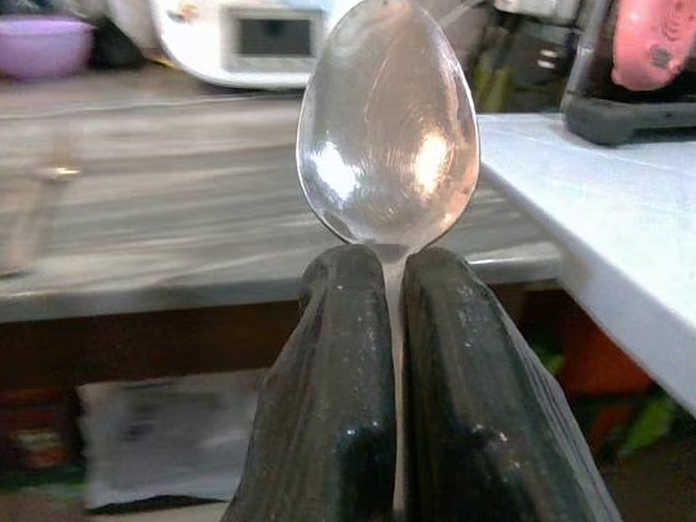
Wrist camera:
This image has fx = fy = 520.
Looking at this photo, would you say the spot at pixel [590, 297] is nearer to the camera than the spot at pixel [261, 40]? True or false? -> true
Could you tell me how far apart the spot at pixel [635, 94] and the spot at pixel [590, 297] really are (cm)? -> 37.7
I need to know if the spot at pixel [635, 94] is closer than 40 cm to the camera. True or false? -> false
Estimate the distance that separates the spot at pixel [666, 22] and the spot at pixel [675, 363]. Use cm. -> 46.0
Along the viewing direction, how far away is the spot at pixel [666, 22] (cm)? -> 57.0
